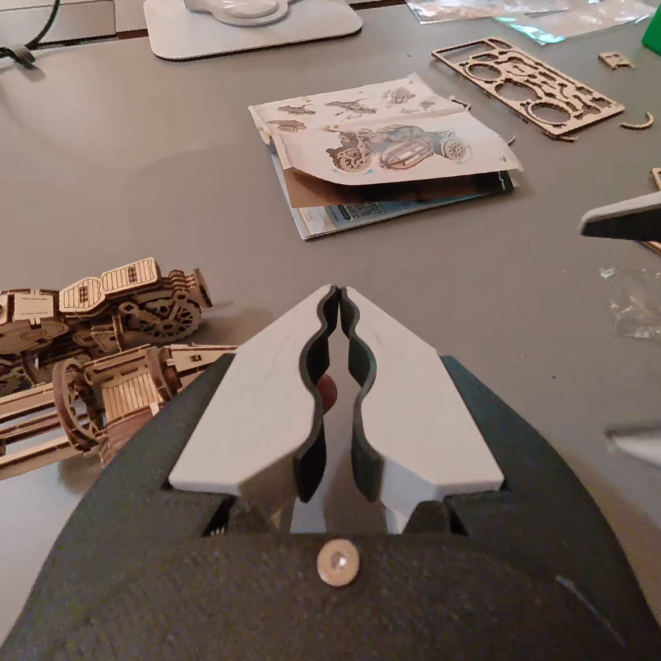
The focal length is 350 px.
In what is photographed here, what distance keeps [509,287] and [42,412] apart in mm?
254

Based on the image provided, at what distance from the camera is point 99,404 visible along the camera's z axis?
164mm

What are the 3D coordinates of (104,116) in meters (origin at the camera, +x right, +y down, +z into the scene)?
(-0.191, -0.184, 0.306)

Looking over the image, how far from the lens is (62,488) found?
164 mm

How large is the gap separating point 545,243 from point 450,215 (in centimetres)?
6.5

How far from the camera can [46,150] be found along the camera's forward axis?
28.4 centimetres

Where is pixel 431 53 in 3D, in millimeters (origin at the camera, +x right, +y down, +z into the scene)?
(107, -289, 356)

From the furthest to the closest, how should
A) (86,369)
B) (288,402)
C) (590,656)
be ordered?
(86,369), (288,402), (590,656)

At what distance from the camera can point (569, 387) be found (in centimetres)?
17.8

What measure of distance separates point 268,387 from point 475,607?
0.057m

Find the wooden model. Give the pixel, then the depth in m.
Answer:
(60, 324), 0.155 m

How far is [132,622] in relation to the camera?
1.83 inches

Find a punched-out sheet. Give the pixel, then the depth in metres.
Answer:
(530, 94), 0.313 metres

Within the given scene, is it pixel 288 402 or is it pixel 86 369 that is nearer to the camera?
pixel 288 402

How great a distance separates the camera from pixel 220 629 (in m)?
0.046

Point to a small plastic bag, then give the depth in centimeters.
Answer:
[648,311], 19.7 centimeters

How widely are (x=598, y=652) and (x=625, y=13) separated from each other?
627 millimetres

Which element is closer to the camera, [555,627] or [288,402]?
[555,627]

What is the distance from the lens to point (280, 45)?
368mm

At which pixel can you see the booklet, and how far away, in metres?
(384,156), 0.227 metres

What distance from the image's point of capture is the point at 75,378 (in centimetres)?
15.0
